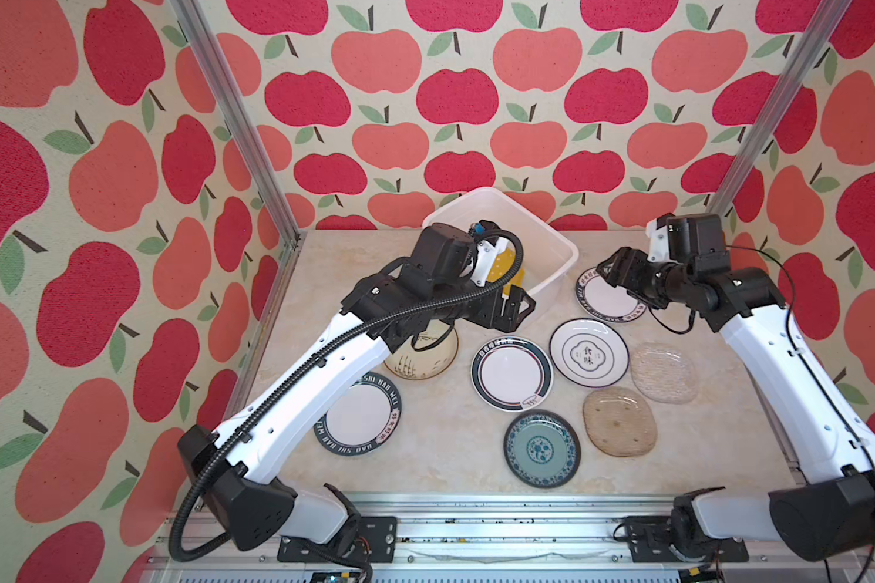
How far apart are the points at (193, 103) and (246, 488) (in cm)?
76.8
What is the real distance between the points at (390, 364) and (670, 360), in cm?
63.3
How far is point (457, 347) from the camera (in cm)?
97.3
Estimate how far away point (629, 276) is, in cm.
66.8
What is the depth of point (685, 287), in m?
0.563
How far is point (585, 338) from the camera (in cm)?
101.7
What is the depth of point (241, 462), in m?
0.399
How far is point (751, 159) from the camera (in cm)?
104.0
